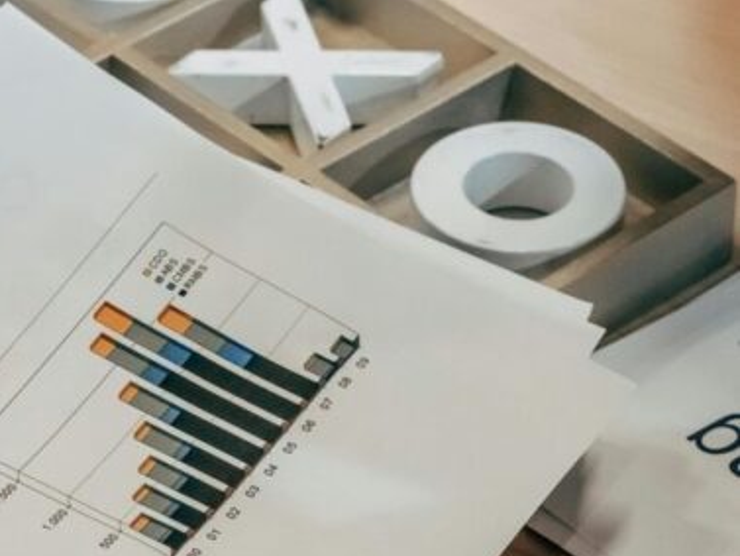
How long is the white o game piece @ (523, 185) please? (in inches)
=> about 3.0 in
How far are the white o game piece @ (523, 185) and the white x game piece @ (303, 75) from each other? (in inches)
=> about 3.8 in
The white x game piece @ (303, 75) — depth? (in inches)
=> about 45.0 in
Along the viewing direction, how far away is the white o game piece @ (523, 185)? (in inches)
=> about 43.6 in
